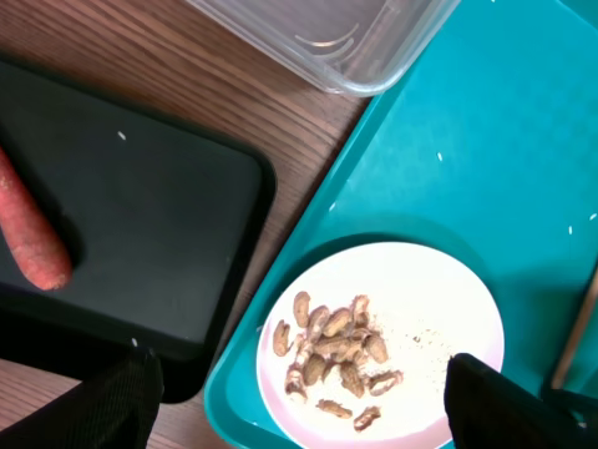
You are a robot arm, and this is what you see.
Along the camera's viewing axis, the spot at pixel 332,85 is 174 mm out.
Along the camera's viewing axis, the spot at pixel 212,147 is 277 mm out.
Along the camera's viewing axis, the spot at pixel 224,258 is 295 mm out.
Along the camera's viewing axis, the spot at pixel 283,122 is 278 mm out.
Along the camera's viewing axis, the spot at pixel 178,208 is 285 mm out.
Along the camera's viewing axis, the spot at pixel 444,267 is 291 mm out.
